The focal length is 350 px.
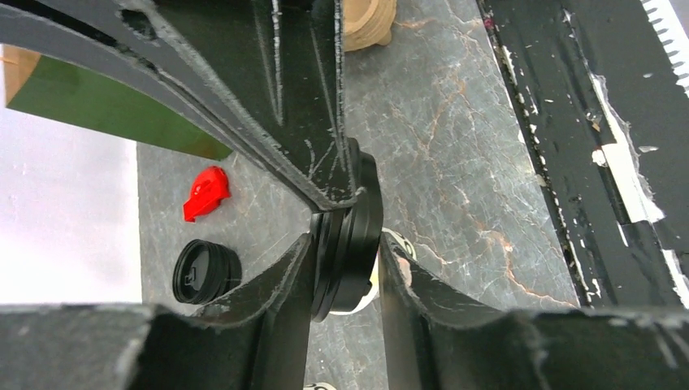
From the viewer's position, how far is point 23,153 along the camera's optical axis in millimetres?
608

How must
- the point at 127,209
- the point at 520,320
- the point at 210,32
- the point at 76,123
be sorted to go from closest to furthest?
the point at 520,320 → the point at 210,32 → the point at 76,123 → the point at 127,209

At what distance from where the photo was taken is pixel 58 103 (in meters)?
0.373

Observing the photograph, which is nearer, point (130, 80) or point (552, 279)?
point (130, 80)

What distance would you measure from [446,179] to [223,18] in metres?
0.316

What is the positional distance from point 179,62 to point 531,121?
0.334 meters

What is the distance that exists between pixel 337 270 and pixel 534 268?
0.266m

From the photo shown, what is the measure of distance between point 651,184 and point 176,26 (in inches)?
13.87

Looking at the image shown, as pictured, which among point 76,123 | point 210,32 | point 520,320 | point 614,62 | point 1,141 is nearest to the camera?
point 520,320

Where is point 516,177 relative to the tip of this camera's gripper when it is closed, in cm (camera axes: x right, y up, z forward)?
(16.5, 3.7, 19.4)

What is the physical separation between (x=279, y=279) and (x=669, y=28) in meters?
0.383

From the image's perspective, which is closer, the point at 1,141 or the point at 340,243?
the point at 340,243

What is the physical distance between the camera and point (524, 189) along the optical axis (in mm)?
337

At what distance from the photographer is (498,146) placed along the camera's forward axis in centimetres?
35.5

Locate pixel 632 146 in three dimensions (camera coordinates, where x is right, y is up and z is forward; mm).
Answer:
(239, 42, 294)

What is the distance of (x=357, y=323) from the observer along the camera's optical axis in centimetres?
41.5

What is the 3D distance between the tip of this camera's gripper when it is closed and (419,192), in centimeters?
25.9

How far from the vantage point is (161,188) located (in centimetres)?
67.6

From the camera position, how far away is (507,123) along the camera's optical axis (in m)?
0.353

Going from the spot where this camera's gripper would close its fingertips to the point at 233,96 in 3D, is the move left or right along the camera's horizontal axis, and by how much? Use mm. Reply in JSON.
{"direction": "left", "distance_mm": 32}

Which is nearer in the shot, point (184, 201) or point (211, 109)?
point (211, 109)

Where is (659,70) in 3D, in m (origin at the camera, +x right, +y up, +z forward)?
(0.259, 0.105, 0.291)

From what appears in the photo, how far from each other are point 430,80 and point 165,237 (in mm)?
542

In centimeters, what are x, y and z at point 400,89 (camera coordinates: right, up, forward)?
(6.1, 12.8, 42.4)

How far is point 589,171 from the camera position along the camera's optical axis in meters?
0.310

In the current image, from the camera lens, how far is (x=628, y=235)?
0.290 meters

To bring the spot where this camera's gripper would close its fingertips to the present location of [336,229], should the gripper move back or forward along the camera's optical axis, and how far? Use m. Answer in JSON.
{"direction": "back", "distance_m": 0.022}
